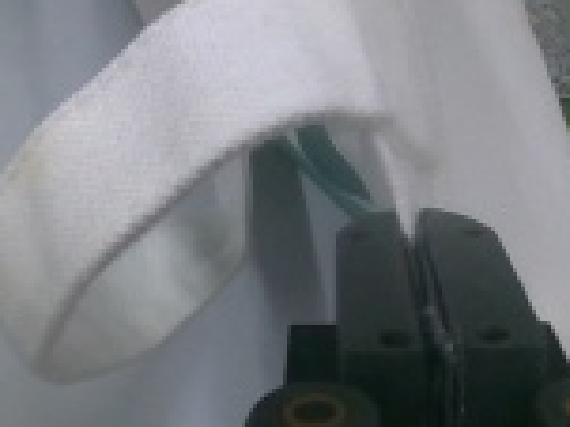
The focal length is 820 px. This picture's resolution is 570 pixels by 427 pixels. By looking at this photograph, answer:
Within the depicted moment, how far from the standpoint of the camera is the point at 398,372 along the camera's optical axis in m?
0.08

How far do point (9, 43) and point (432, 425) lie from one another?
9.99 inches

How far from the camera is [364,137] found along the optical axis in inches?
4.40

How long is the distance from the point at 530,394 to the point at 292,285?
0.17 m

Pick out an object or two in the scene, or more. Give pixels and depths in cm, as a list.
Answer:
- green-edged packet (568, 20): 24.2 cm

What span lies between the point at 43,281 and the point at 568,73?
18.3 cm

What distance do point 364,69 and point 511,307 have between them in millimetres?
39

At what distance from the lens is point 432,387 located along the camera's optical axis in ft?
0.26

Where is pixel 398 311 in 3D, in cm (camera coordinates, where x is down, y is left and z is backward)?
(1.0, -1.2, -8.4)

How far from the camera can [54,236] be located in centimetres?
9.3

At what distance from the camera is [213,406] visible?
0.741 ft

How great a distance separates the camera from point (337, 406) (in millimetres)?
71

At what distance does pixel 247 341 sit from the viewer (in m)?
0.23

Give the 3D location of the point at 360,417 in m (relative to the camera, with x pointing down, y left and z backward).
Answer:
(0.017, -0.006, -0.069)

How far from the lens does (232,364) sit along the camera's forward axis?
231 millimetres
